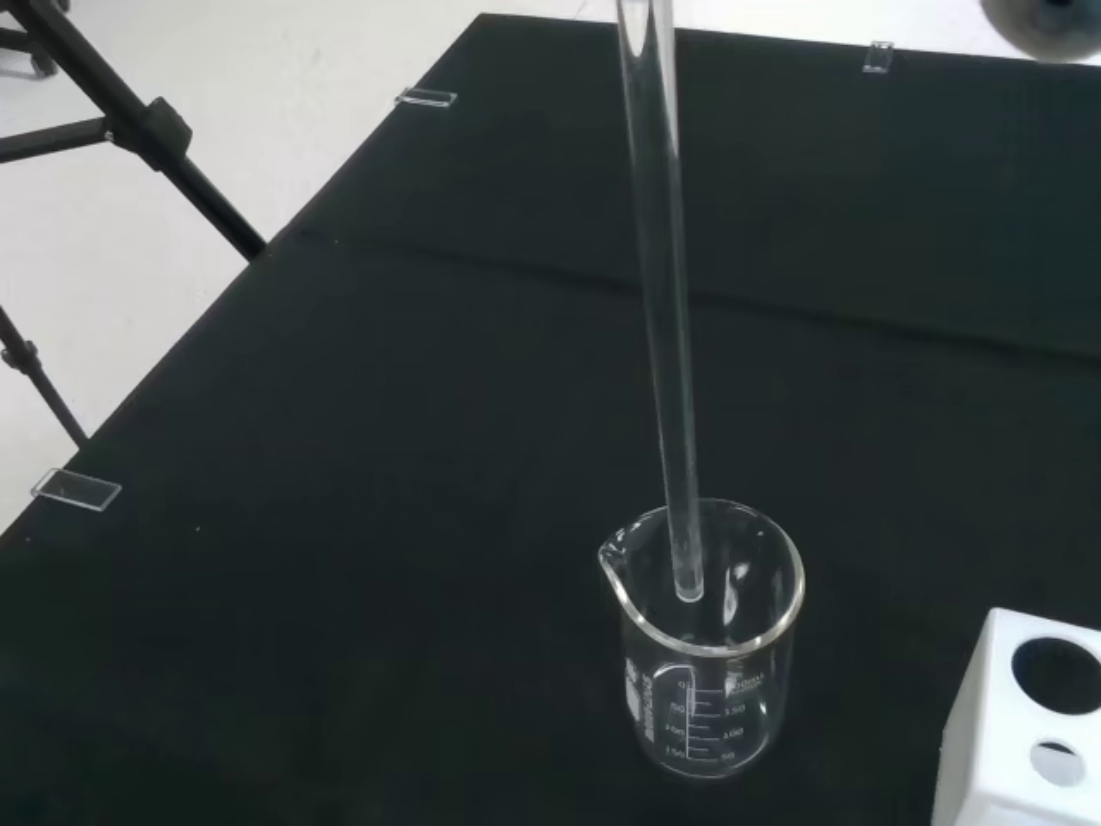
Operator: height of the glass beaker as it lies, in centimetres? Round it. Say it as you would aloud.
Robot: Ten centimetres.
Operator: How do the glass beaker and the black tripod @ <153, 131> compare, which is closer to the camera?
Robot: The glass beaker.
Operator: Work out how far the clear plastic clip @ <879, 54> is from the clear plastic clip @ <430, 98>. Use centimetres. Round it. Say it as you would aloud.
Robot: Thirty-five centimetres.
